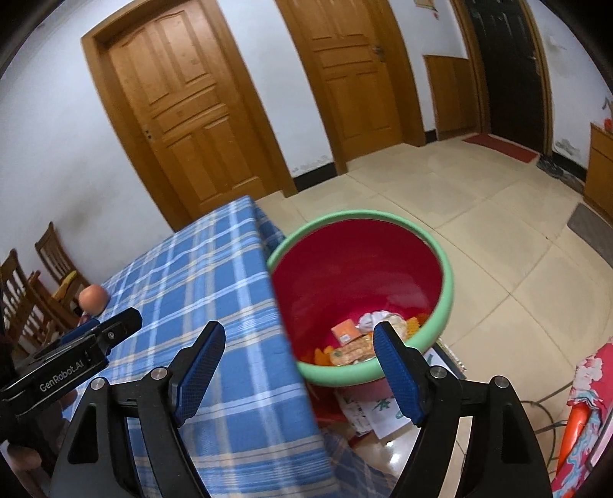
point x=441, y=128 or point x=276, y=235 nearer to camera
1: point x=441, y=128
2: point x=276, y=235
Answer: 2
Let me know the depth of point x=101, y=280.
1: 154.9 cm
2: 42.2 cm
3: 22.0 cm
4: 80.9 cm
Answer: 1
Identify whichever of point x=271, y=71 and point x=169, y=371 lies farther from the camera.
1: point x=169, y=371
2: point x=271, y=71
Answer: 2
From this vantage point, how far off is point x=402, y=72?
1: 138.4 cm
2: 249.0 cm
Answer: 1
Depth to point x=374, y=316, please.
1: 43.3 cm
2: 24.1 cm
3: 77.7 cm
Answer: 1
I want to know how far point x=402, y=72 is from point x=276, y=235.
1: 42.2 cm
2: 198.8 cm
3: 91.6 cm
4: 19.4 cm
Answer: 2
